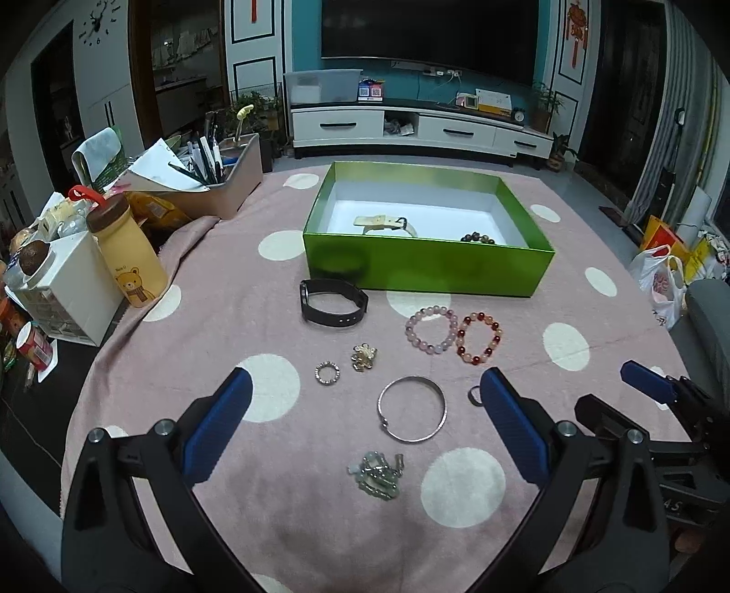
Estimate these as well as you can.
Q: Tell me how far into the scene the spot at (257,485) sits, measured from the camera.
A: 16.6 cm
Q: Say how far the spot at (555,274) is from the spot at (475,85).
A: 210.9 cm
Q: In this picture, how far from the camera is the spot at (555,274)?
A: 34.4 cm
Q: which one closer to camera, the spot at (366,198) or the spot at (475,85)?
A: the spot at (366,198)
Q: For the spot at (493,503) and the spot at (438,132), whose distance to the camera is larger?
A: the spot at (438,132)
